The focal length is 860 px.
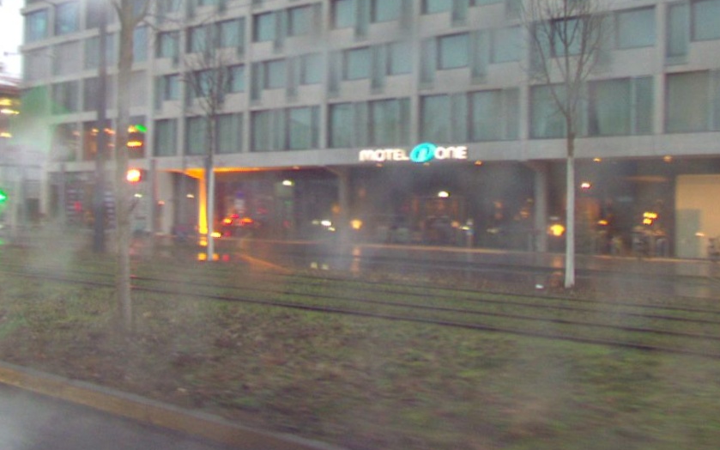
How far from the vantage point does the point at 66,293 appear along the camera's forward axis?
12.7m

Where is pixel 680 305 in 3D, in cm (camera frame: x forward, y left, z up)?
(1400, -480, -117)

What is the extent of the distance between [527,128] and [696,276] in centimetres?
1183

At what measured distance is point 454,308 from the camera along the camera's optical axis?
12.0 meters

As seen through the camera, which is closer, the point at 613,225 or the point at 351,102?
the point at 613,225

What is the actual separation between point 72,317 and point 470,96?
3401cm

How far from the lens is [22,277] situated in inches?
606

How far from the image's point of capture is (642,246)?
38324 millimetres

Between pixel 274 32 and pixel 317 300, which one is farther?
pixel 274 32

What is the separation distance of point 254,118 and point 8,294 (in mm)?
38518

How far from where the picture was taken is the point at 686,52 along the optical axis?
36340 millimetres

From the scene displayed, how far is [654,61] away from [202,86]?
2168 centimetres

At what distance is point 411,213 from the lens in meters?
46.3

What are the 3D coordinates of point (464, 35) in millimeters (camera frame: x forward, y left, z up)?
(42227, -4915, 8890)

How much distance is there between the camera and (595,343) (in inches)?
356

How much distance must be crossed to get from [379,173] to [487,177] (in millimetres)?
6454

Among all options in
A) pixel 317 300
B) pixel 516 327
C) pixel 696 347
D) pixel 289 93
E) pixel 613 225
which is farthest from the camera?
pixel 289 93

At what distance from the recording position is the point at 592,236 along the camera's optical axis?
39.0m

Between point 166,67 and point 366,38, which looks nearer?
point 366,38

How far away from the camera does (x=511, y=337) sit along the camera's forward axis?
9.19 m

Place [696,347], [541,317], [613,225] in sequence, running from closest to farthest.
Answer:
[696,347], [541,317], [613,225]

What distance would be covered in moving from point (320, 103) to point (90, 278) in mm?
32692

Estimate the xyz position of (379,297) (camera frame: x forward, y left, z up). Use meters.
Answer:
(13.35, -0.27, -1.08)
